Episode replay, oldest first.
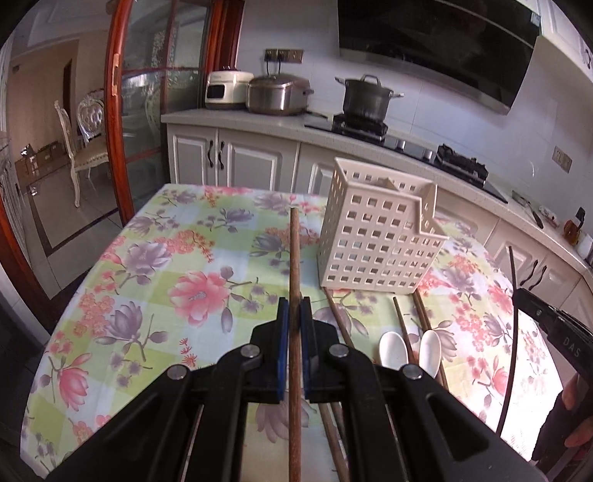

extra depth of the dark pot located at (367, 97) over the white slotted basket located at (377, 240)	53 centimetres.
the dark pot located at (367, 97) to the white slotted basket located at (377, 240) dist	79 centimetres.
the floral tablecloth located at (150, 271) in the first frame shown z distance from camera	28 centimetres.
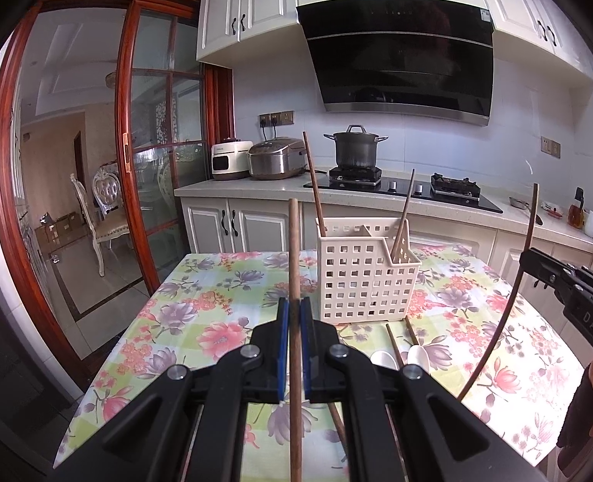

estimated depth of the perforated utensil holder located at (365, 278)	31 centimetres.
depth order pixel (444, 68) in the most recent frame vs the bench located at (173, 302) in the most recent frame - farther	Pixel (444, 68) in the most recent frame.
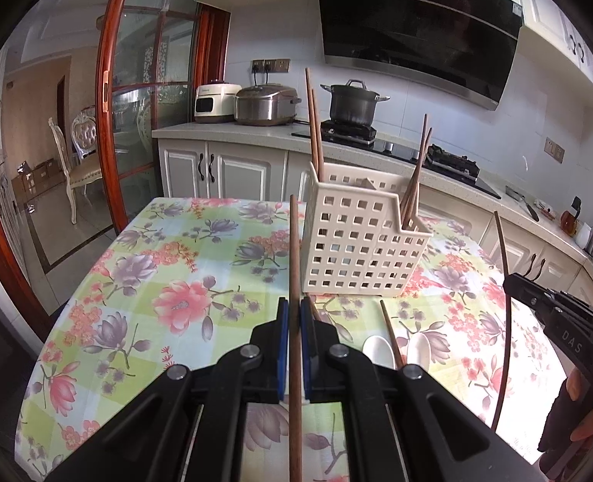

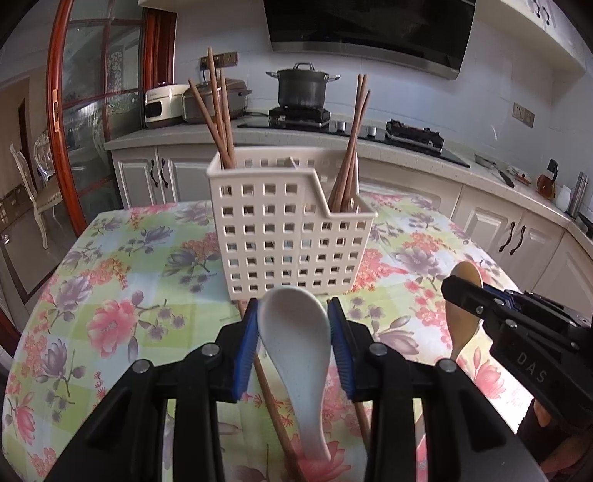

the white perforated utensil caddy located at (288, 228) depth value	21 centimetres.
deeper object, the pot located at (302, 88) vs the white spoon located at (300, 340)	The pot.
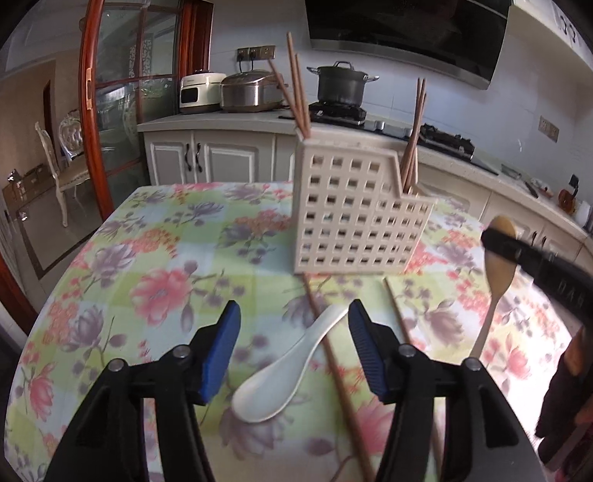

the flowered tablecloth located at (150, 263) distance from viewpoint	26 centimetres.
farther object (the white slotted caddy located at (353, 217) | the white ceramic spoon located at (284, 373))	The white slotted caddy.
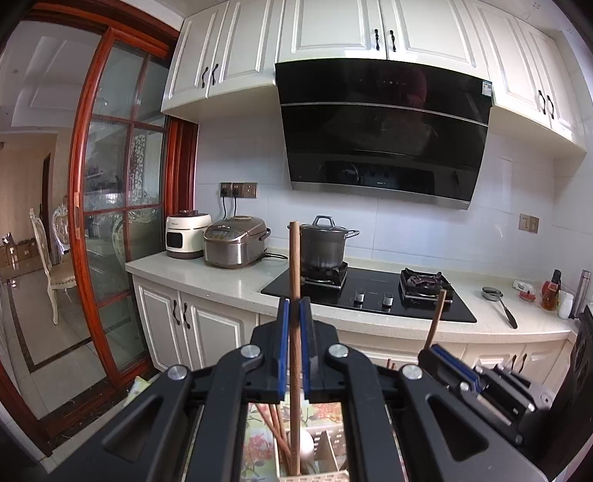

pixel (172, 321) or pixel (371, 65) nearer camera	Pixel (371, 65).
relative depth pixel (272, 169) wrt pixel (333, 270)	37 centimetres.
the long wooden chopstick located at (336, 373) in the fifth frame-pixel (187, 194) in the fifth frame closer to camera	The long wooden chopstick located at (336, 373) in the fifth frame.
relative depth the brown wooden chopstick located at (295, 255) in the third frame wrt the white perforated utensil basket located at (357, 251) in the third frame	-10 centimetres.
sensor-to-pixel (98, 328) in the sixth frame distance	89 centimetres.
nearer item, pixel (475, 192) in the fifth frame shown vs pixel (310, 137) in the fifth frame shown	Pixel (310, 137) in the fifth frame shown.
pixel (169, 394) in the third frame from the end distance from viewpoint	6 centimetres.
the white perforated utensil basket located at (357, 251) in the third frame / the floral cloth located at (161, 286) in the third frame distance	25 centimetres.
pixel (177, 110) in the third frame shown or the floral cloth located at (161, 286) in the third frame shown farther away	Pixel (177, 110) in the third frame shown.
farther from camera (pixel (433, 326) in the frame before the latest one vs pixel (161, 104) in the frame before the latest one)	Pixel (161, 104) in the frame before the latest one.
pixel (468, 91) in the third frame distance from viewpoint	74 centimetres.
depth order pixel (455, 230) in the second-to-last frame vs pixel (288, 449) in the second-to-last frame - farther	Pixel (455, 230) in the second-to-last frame.
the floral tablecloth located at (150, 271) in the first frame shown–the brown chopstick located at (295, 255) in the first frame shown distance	24 centimetres.
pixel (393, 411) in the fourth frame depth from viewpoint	5 centimetres.
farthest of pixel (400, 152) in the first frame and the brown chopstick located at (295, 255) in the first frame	Pixel (400, 152) in the first frame.
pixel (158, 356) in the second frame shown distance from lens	28 centimetres.
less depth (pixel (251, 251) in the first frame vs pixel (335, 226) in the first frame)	Pixel (335, 226) in the first frame.
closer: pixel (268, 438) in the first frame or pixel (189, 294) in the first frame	Pixel (268, 438) in the first frame.
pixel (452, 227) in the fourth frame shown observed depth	45 centimetres.
